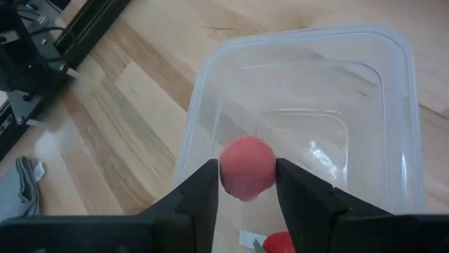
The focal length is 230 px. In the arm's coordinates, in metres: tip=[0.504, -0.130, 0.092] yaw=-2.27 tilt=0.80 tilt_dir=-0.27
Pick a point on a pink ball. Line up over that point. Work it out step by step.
Pink ball: pixel (247, 157)
Where the gripper would land: (247, 166)
Gap right in the picture ≈ 0.002 m
Gap up in the picture ≈ 0.002 m
Picture right, in the arm's axes = (cos(yaw), sin(yaw)) = (cos(-2.27), sin(-2.27)) = (-0.644, -0.765)
Picture up, in the arm's axes = (-sin(yaw), cos(yaw)) = (0.765, -0.644)
Move = gap right × picture right + gap up × picture up = 0.002 × (-0.644, -0.765) + 0.002 × (0.765, -0.644) = (0.000, -0.003) m
Target = tip + move = (0.504, -0.130) + (0.000, -0.003) = (0.504, -0.133) m
Distance to move = √(0.000² + (-0.003)²) = 0.003 m
Lined up already (within 0.02 m)? 0.003 < 0.02, so yes
